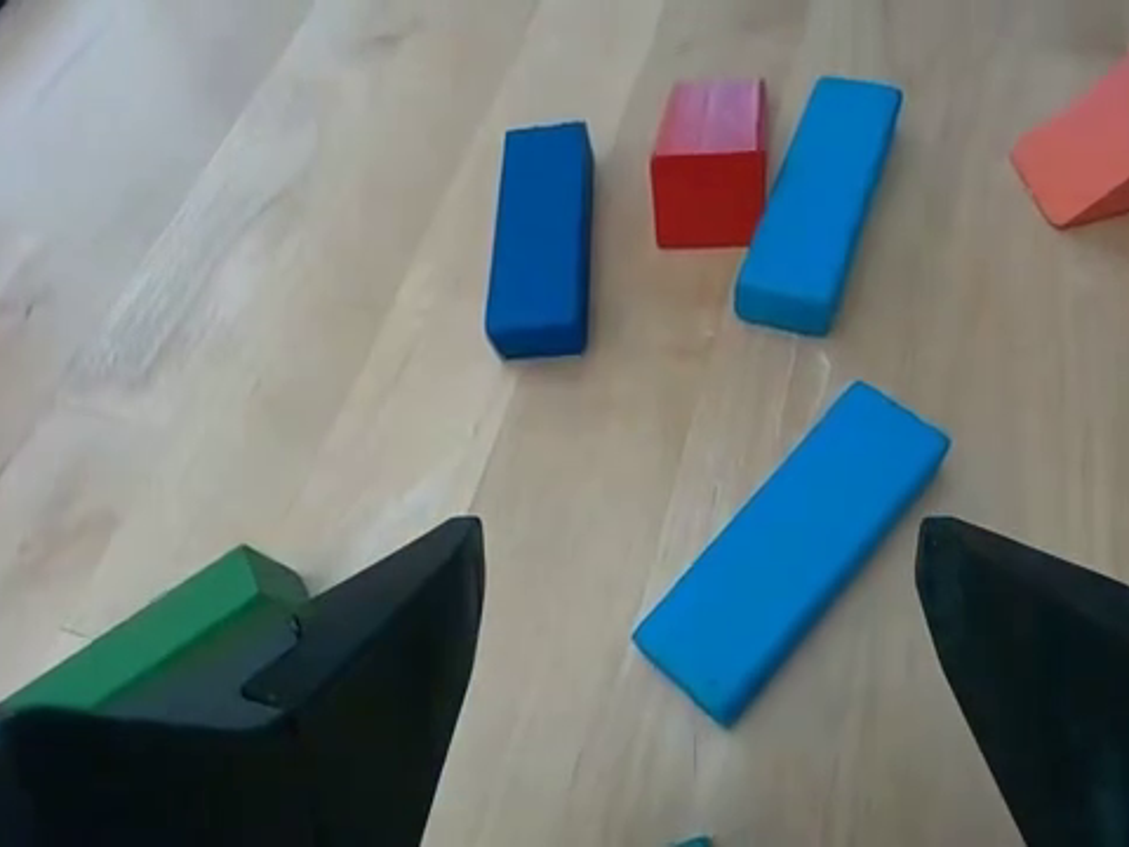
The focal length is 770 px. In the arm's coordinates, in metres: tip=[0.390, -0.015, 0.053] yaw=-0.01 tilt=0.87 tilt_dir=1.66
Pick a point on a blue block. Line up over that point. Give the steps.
Blue block: pixel (751, 596)
Going straight down, the gripper lands at: (703, 644)
Error right in the picture ≈ 0.010 m
Error up in the picture ≈ 0.009 m
Picture right, in the arm's axes = (cos(yaw), sin(yaw)) = (cos(-0.01), sin(-0.01)) = (1.000, -0.010)
Picture up, in the arm's axes = (-sin(yaw), cos(yaw)) = (0.010, 1.000)
Move = error right × picture right + error up × picture up = 0.010 × (1.000, -0.010) + 0.009 × (0.010, 1.000) = (0.010, 0.009) m
Goal = tip + move = (0.390, -0.015) + (0.010, 0.009) = (0.400, -0.006) m
Length of the move = √(0.010² + 0.009²) = 0.013 m
Lined up to begin with (within 0.02 m)? 0.013 < 0.02, so yes
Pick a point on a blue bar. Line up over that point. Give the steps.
Blue bar: pixel (542, 231)
Going straight down, the gripper lands at: (703, 644)
Error right in the picture ≈ -0.037 m
Error up in the picture ≈ 0.111 m
Picture right, in the arm's axes = (cos(yaw), sin(yaw)) = (cos(-0.01), sin(-0.01)) = (1.000, -0.010)
Picture up, in the arm's axes = (-sin(yaw), cos(yaw)) = (0.010, 1.000)
Move = error right × picture right + error up × picture up = -0.037 × (1.000, -0.010) + 0.111 × (0.010, 1.000) = (-0.036, 0.111) m
Goal = tip + move = (0.390, -0.015) + (-0.036, 0.111) = (0.354, 0.096) m
Length of the move = √((-0.036)² + 0.111²) = 0.117 m
Lined up to begin with (within 0.02 m)? 0.117 ≥ 0.02, so no
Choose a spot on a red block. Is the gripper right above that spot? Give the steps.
Red block: pixel (709, 139)
Going straight down, the gripper lands at: (703, 644)
Error right in the picture ≈ 0.008 m
Error up in the picture ≈ 0.125 m
Picture right, in the arm's axes = (cos(yaw), sin(yaw)) = (cos(-0.01), sin(-0.01)) = (1.000, -0.010)
Picture up, in the arm's axes = (-sin(yaw), cos(yaw)) = (0.010, 1.000)
Move = error right × picture right + error up × picture up = 0.008 × (1.000, -0.010) + 0.125 × (0.010, 1.000) = (0.009, 0.125) m
Goal = tip + move = (0.390, -0.015) + (0.009, 0.125) = (0.399, 0.110) m
Length of the move = √(0.009² + 0.125²) = 0.125 m
Lined up (within 0.02 m)? 0.125 ≥ 0.02, so no
